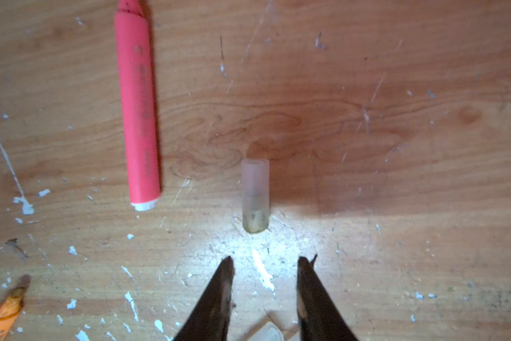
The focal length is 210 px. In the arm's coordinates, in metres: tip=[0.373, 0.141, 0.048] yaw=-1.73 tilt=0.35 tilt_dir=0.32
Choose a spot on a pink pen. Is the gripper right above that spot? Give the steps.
Pink pen: pixel (135, 68)
Where the gripper would land: (270, 232)
Gap right in the image ~ -0.070 m
Gap up in the image ~ 0.088 m
Image right, in the arm's axes = (cos(yaw), sin(yaw)) = (cos(-1.73), sin(-1.73)) = (-0.159, -0.987)
Image up, in the arm's axes = (-sin(yaw), cos(yaw)) = (0.987, -0.159)
Move = gap right * image right + gap up * image up = -0.070 * (-0.159, -0.987) + 0.088 * (0.987, -0.159) = (0.098, 0.055) m
New position = tip + move = (0.373, 0.141) + (0.098, 0.055) = (0.471, 0.196) m
Length of the move = sqrt(0.098**2 + 0.055**2) = 0.112 m
Lined up (within 0.02 m)? 0.112 >= 0.02, so no
